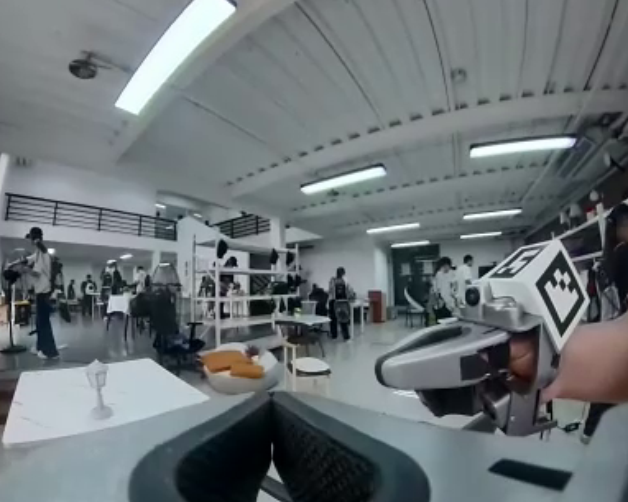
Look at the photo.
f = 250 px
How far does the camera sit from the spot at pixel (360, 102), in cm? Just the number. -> 231.5
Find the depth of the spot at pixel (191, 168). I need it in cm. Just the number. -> 322.6
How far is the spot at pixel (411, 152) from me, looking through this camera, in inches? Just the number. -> 129.9
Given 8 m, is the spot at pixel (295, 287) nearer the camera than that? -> yes
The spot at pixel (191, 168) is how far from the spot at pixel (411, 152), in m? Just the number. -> 3.072
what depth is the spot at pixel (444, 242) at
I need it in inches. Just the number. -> 218.5
